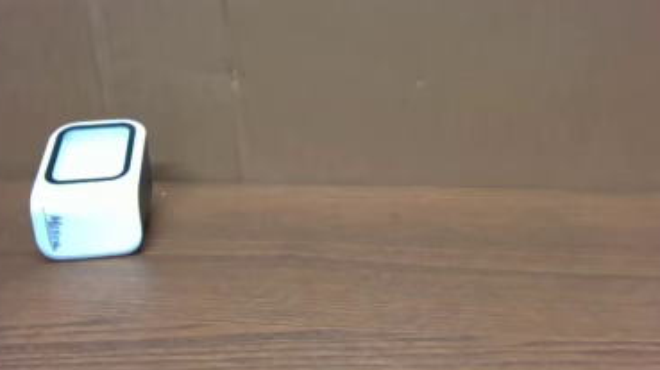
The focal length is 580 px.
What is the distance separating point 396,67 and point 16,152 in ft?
1.479

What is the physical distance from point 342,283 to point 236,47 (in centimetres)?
27.9

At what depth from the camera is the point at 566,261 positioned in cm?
48.0

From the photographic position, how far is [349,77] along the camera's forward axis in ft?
1.957

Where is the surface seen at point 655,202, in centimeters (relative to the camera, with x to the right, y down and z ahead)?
(33.1, 1.8, 58.1)

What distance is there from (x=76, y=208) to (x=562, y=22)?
0.470 metres

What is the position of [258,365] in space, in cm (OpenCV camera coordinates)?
(-4.6, 11.8, 37.5)

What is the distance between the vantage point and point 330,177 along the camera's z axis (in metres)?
0.644

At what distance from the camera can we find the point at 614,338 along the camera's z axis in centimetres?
38.8

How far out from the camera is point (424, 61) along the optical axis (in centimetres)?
58.0

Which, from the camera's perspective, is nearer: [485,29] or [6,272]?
[6,272]

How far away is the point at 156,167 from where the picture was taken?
0.667 m

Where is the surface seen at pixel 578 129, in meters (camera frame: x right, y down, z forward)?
(0.254, -0.056, 0.588)

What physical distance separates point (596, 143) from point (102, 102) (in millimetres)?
528

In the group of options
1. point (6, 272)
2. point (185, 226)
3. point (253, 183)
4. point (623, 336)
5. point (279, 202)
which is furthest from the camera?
point (253, 183)

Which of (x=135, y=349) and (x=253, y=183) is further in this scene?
(x=253, y=183)

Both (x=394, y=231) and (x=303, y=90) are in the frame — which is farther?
(x=303, y=90)

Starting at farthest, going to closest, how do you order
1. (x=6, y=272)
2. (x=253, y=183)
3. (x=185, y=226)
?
1. (x=253, y=183)
2. (x=185, y=226)
3. (x=6, y=272)

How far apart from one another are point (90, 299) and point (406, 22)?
0.378 meters

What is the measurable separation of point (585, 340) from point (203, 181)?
1.427ft

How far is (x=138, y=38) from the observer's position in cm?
60.8

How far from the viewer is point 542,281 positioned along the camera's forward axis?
0.455 m

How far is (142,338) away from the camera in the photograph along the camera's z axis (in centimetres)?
40.4
